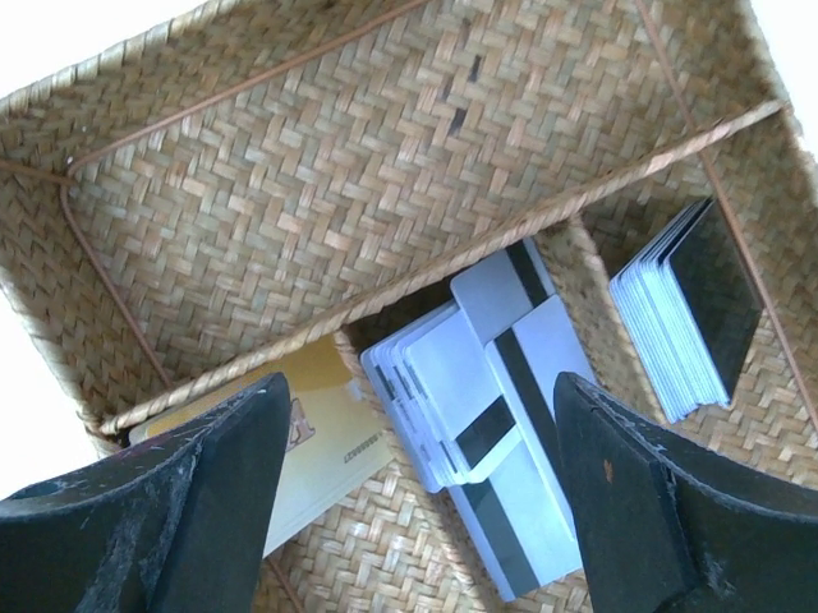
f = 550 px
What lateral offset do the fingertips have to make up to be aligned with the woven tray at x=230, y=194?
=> Left by 7.9 cm
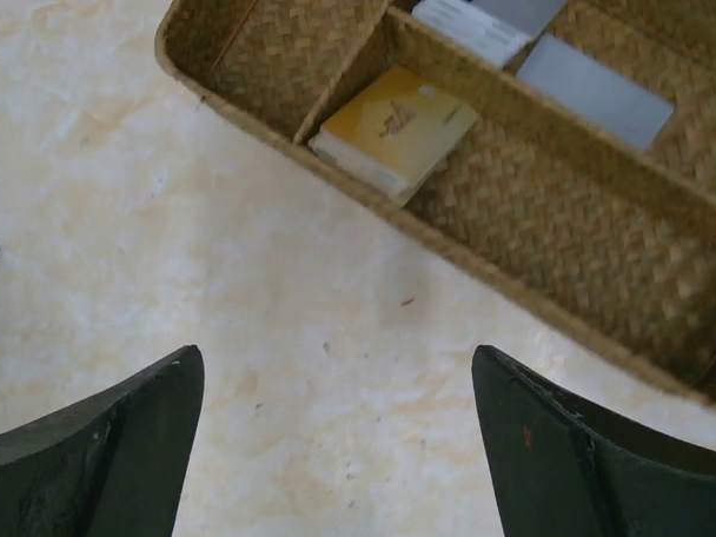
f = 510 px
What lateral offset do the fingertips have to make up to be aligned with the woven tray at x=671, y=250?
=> Right by 18.5 cm
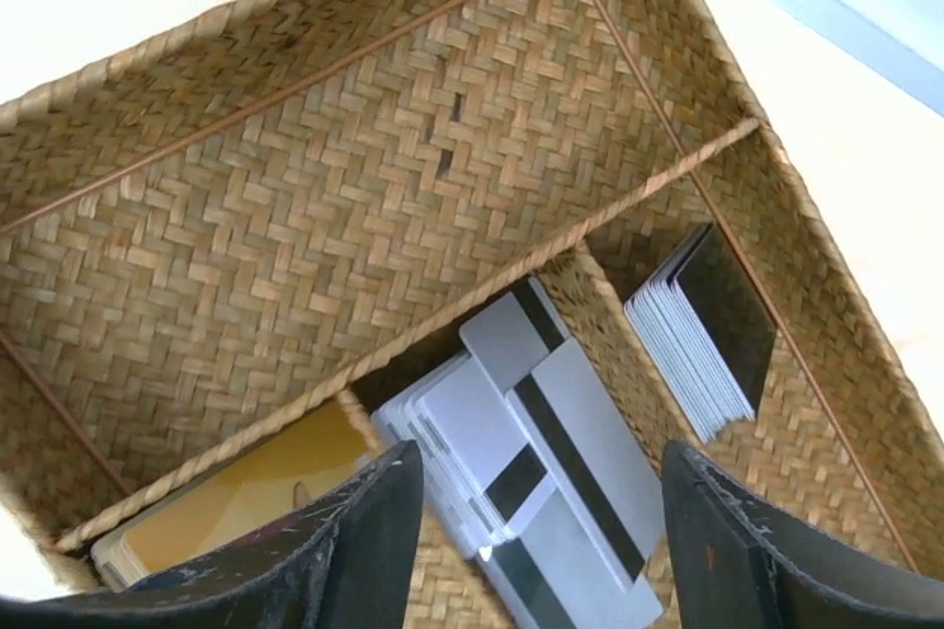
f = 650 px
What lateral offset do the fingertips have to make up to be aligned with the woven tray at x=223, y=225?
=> Left by 11.4 cm
